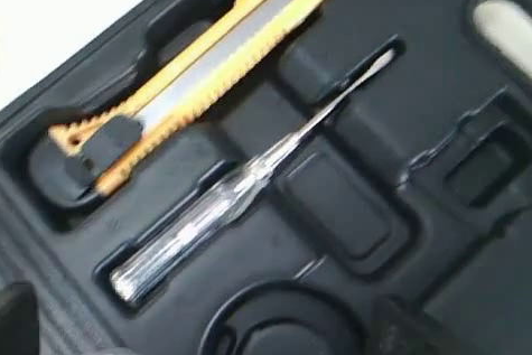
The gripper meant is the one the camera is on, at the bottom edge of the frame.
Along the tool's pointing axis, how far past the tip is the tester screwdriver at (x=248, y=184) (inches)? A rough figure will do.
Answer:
4 inches
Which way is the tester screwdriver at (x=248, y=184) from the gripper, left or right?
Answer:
right
